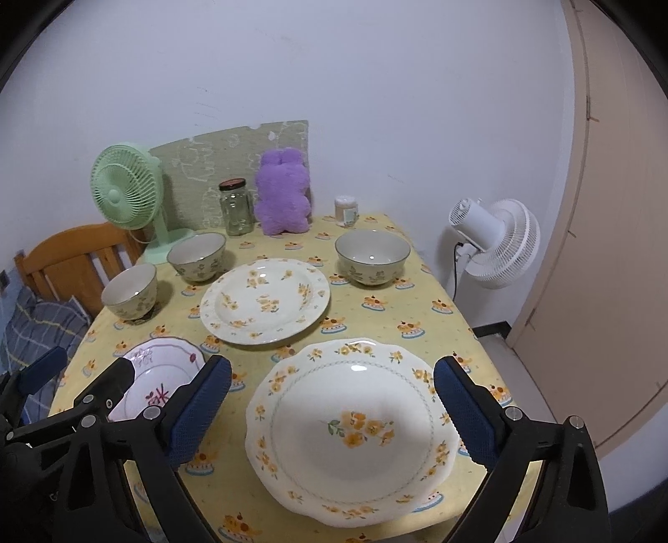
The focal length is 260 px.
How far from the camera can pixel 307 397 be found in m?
0.27

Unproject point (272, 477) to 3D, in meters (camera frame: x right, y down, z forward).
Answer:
(-0.053, 0.171, 0.180)

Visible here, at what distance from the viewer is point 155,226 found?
1.798 feet

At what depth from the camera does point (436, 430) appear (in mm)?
220

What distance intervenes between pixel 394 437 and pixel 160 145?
2.747 ft

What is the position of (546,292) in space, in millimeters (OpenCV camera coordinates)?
(1008, 27, 898)

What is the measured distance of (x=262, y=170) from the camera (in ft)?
1.93

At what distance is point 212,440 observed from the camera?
229mm

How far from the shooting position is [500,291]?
1065 mm

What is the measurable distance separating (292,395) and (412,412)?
0.441 feet

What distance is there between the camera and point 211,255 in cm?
42.2

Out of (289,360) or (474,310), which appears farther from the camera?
(474,310)

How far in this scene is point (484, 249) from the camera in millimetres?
650

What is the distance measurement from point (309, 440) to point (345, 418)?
0.05 metres

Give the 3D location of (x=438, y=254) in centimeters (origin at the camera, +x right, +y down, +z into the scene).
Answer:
(38.5, -11.5, 87.1)

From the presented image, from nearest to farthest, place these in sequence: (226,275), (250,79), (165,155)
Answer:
(226,275) < (250,79) < (165,155)

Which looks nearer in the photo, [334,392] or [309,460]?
[309,460]

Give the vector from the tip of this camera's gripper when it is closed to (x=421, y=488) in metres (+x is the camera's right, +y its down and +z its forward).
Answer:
(0.079, 0.143, 0.036)

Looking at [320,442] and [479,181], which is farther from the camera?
[479,181]

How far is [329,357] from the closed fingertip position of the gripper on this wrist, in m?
0.18

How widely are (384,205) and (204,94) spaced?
0.62 m

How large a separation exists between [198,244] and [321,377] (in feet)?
1.29

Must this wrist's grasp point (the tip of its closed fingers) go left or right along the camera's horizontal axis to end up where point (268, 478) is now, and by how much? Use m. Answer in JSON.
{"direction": "left", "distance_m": 0.057}

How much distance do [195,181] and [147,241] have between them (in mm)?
273

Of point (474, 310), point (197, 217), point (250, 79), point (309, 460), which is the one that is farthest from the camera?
point (474, 310)

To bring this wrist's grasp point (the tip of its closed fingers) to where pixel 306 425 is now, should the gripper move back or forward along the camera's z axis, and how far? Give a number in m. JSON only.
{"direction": "forward", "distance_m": 0.114}

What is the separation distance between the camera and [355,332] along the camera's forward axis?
1.198 feet
